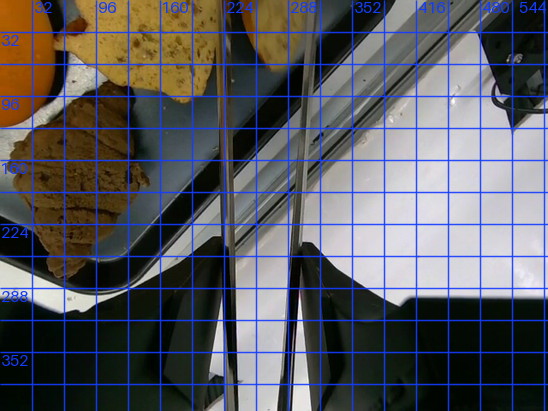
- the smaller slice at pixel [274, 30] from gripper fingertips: 142 mm
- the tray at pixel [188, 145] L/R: left
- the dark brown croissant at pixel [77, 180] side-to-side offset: 107 mm left
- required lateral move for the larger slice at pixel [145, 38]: left
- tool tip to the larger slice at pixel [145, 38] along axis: 118 mm
